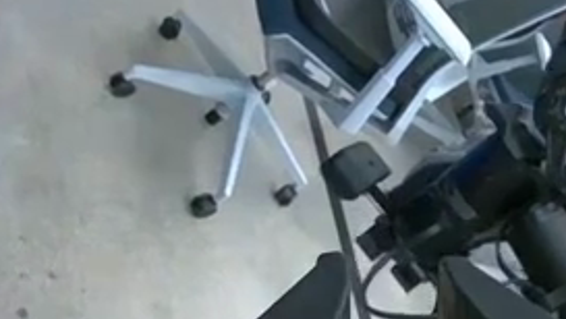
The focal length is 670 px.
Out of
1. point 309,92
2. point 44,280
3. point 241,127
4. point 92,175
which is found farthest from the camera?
point 241,127

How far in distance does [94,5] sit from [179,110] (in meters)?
0.372

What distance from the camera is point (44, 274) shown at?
1.341 m

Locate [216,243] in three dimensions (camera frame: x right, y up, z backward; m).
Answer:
(-0.171, -0.220, -1.770)

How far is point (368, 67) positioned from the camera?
1.604 metres

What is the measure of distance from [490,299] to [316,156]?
2.390m

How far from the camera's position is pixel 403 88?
1.591 meters

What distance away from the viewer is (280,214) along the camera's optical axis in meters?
2.081

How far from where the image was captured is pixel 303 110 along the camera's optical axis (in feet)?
8.467

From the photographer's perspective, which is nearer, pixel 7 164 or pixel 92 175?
pixel 7 164

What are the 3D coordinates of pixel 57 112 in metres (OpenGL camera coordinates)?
(-0.520, 0.107, -1.590)

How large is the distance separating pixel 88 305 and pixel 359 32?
0.874 metres

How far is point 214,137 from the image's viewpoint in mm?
2013

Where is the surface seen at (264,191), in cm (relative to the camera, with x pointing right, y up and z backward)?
(-5.4, -9.9, -206.9)

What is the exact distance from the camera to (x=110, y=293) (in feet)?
4.710

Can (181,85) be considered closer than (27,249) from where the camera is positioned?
No

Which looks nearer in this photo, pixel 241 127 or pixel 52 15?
pixel 52 15

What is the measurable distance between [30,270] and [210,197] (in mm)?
569

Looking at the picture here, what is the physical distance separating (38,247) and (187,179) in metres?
0.523

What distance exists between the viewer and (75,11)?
1836mm

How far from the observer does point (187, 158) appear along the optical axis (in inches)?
73.32

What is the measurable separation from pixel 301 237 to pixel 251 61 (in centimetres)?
69.7

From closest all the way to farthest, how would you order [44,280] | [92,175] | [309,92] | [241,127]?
[44,280] → [92,175] → [309,92] → [241,127]
